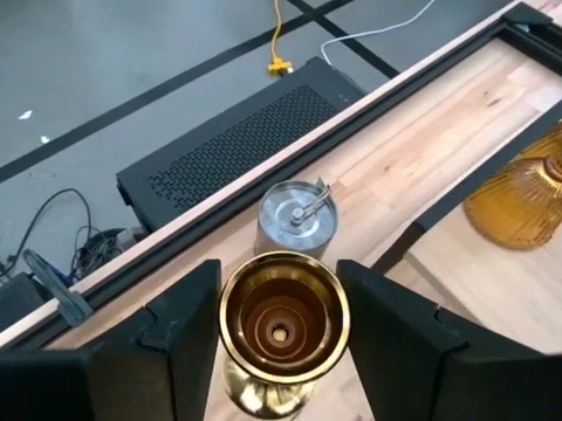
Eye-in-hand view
Is the gold candle holder at (281, 322) out past 6.5 cm from the camera?
Yep
Depth difference? the spot at pixel (104, 95) vs. the spot at pixel (498, 254).
The camera's distance to the spot at pixel (104, 95) is greater than its distance to the spot at pixel (498, 254) by 130.7 cm.
What's the distance from my viewpoint to the spot at pixel (340, 381)?
From the viewpoint of this photo, the spot at pixel (340, 381) is 37.7 cm away.
how far away is the spot at pixel (242, 200) from the camera in this shot
In this image, the depth of the spot at pixel (242, 200) is roughly 45.0 cm.
Measure the straight-line distance from the gold candle holder at (281, 322) to the spot at pixel (242, 200).
The actual distance between the gold candle holder at (281, 322) and the spot at pixel (242, 200) is close to 35.0 cm.
So how far away from us is the spot at pixel (484, 89) in this picture?
The spot at pixel (484, 89) sits 60.2 cm from the camera.
